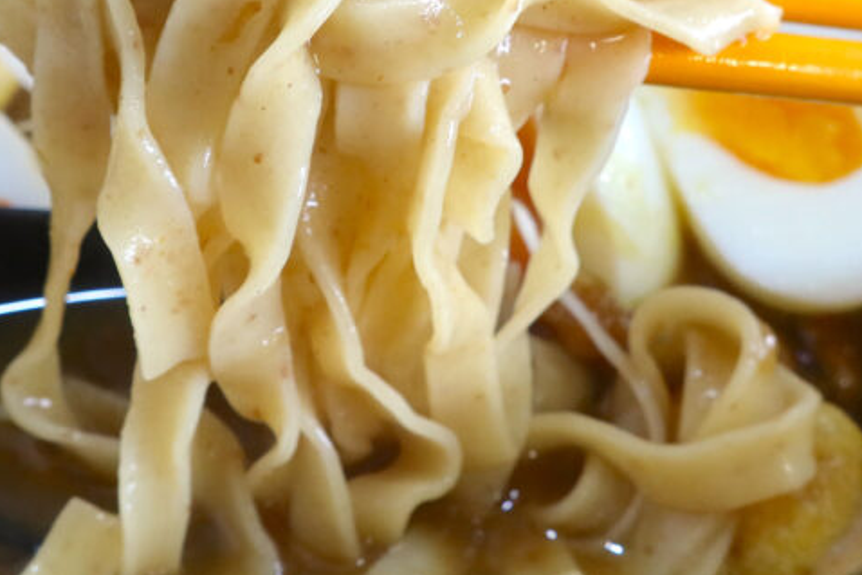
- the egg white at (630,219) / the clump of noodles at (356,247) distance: 61 mm
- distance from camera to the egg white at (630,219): 312 mm
